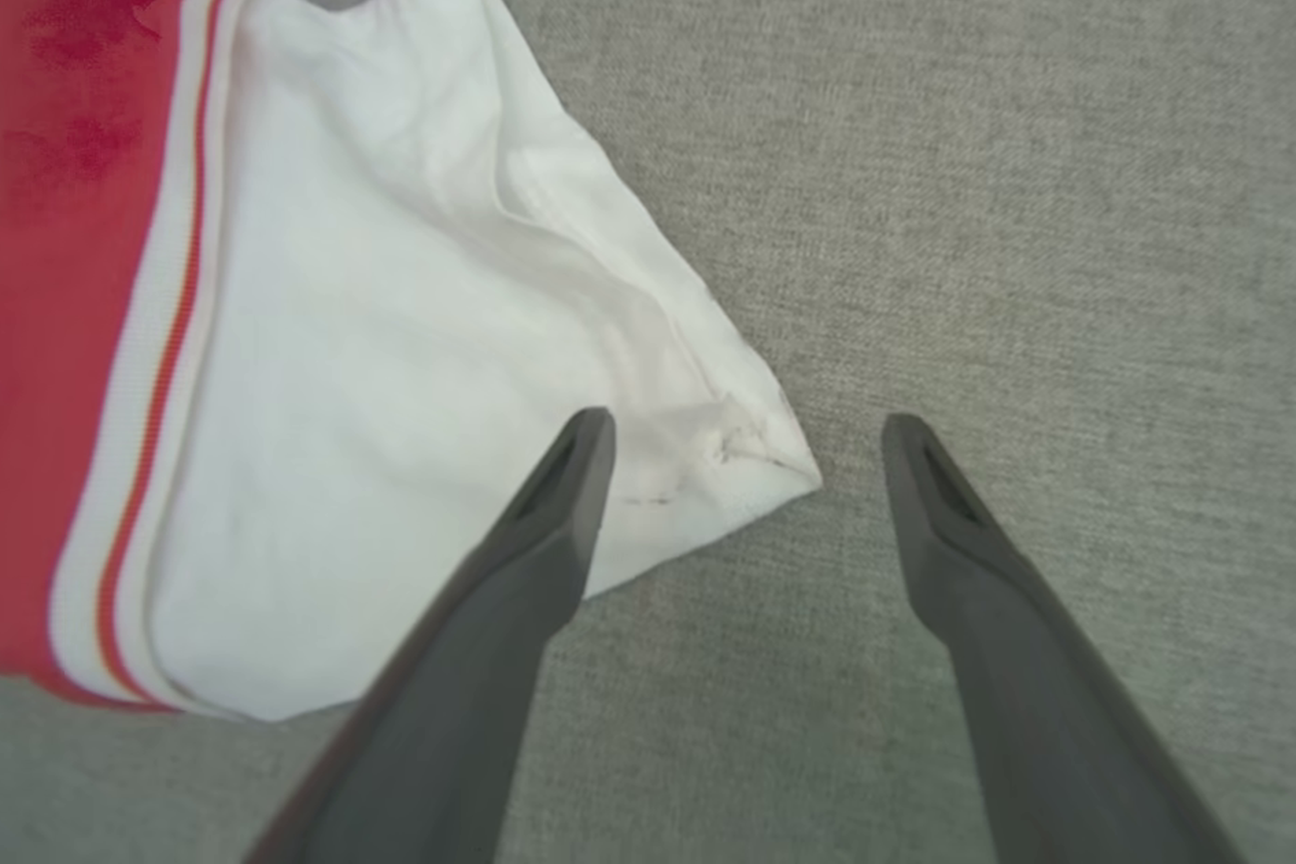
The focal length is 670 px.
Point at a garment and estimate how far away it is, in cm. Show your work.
Position in the image: (268, 276)
Opposite edges: (331, 14), (331, 702)
Size in the image = 702 − 14 = 688 px
Real size ≈ 13.2 cm
Distance = focal length × real size / size in the image = 670 × 13.2 / 688 = 12.9 cm
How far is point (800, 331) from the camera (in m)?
0.12
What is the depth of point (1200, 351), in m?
0.11
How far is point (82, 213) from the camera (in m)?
0.13
